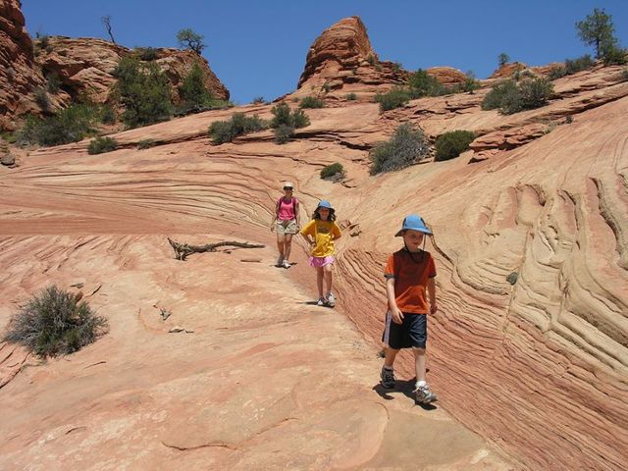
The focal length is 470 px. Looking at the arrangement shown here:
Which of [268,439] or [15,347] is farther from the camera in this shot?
[15,347]

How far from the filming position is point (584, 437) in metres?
3.28

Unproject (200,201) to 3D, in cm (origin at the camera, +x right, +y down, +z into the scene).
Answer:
(-365, -109, 1512)

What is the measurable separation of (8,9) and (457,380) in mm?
38912

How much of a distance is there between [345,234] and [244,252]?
2.20 meters

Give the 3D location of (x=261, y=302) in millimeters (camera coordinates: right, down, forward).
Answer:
(-741, 949, 6633)

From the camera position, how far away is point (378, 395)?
3.74 metres

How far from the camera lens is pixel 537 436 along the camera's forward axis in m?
3.35

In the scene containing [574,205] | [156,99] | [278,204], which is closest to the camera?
[574,205]

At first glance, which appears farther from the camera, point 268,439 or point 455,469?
point 268,439

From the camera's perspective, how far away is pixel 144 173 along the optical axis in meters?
17.5

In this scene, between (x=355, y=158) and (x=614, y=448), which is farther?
(x=355, y=158)

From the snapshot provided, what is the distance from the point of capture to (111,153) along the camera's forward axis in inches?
818

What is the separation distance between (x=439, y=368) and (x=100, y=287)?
19.3 feet

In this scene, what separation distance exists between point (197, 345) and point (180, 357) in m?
0.34

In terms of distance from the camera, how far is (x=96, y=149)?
21250mm

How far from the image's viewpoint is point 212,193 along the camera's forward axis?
15500mm

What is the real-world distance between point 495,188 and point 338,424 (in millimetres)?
5583

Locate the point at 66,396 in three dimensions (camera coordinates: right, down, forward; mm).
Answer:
(-2449, 1596, 4645)

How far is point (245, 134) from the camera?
19.8m

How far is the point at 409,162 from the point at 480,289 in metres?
8.06

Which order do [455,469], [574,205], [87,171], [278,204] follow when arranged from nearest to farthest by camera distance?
[455,469]
[574,205]
[278,204]
[87,171]

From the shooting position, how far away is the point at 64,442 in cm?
368
